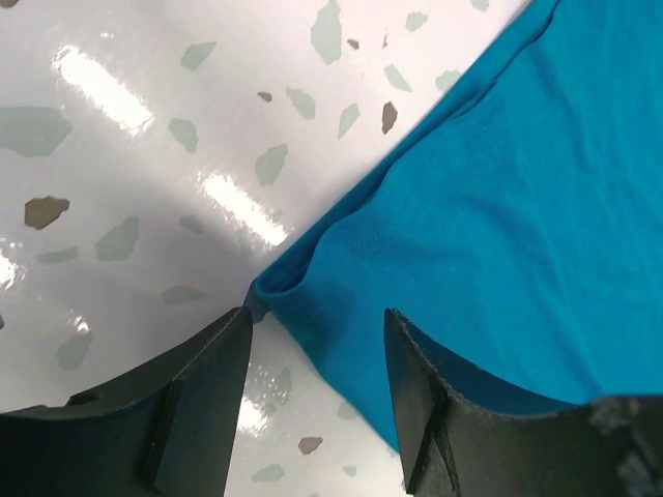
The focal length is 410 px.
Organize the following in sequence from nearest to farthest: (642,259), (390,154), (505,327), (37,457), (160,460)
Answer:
(37,457) < (160,460) < (390,154) < (505,327) < (642,259)

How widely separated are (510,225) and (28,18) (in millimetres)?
205

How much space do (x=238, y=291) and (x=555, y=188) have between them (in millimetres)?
177

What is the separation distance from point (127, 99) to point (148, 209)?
34mm

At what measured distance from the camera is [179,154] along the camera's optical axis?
0.134 metres

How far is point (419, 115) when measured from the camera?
0.173 m

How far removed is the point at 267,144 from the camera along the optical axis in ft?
0.479

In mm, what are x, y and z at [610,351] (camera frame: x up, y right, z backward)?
(-67, 183, -269)

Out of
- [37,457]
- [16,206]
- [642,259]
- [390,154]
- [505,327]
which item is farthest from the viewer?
[642,259]

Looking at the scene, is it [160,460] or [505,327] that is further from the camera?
[505,327]

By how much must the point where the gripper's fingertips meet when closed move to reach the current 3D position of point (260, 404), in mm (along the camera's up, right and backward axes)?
(-37, -23, -13)

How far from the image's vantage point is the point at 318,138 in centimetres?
15.4

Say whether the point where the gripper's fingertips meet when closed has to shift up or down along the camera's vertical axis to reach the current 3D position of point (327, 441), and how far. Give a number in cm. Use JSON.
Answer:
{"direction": "down", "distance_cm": 6.0}

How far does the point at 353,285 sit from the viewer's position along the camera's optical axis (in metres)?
0.170

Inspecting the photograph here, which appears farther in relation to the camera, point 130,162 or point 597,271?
point 597,271

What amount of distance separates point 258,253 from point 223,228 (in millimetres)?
16

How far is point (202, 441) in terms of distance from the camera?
93mm

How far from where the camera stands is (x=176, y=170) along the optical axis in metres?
0.134

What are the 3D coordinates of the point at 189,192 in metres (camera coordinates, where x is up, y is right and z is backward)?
(0.020, -0.051, -0.137)

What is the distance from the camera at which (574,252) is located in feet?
0.772

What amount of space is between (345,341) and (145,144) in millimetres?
107

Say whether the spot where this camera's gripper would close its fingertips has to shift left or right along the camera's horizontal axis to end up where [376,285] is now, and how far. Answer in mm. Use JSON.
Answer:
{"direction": "right", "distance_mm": 25}

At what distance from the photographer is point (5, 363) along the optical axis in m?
0.121

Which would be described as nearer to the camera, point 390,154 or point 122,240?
point 122,240

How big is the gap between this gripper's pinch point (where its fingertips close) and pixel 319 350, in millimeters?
26

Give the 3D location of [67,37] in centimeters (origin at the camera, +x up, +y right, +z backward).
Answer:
(6.2, -7.8, -11.5)

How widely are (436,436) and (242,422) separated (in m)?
0.107
